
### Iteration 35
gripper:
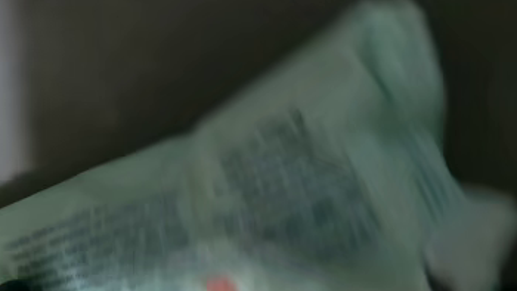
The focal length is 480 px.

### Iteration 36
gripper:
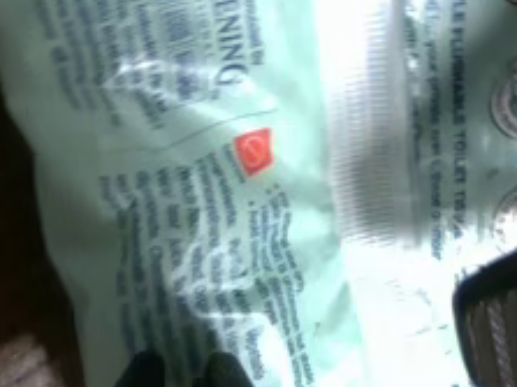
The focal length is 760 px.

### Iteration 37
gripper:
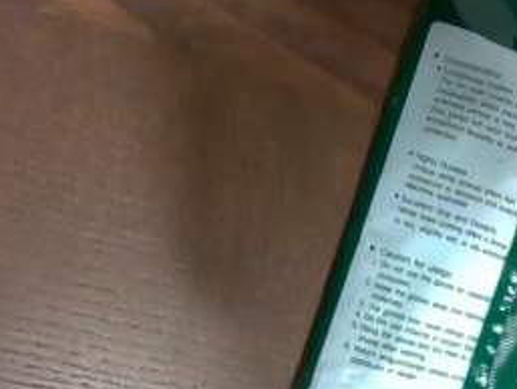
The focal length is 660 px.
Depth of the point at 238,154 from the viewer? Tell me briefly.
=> Roughly 0.220 meters from the viewpoint.
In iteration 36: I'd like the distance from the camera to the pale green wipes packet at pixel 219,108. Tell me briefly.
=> 0.085 meters, roughly.
